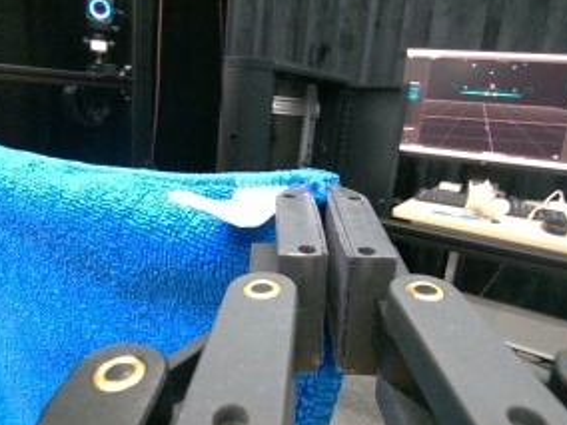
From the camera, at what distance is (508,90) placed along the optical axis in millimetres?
1371

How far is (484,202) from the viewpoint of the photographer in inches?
47.05

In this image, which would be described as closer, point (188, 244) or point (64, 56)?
point (188, 244)

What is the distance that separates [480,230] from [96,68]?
1.200 metres

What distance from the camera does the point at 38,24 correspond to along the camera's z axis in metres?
1.163

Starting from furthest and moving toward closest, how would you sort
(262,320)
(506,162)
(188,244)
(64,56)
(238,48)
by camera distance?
1. (238,48)
2. (506,162)
3. (64,56)
4. (188,244)
5. (262,320)

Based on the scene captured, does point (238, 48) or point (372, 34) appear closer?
point (372, 34)

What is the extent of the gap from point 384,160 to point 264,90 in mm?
498

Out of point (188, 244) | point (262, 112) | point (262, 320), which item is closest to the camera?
point (262, 320)

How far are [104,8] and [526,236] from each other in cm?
133.7

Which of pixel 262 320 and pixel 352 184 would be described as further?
pixel 352 184

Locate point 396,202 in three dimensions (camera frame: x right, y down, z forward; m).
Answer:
(0.403, -0.036, 1.551)

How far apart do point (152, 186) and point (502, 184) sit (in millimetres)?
1806

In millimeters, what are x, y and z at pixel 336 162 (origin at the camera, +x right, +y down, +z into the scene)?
(248, -235, 2041)

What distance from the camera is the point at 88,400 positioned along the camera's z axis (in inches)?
2.05

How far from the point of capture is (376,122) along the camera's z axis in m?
1.661

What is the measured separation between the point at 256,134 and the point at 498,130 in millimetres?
819

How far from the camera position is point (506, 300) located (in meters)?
1.807

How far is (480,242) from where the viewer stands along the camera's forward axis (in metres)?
0.994

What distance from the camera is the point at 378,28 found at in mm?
1964

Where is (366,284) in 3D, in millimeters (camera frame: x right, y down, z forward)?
(15, 13, 80)

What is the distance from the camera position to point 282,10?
86.00 inches

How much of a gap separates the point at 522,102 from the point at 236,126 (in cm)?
96.3
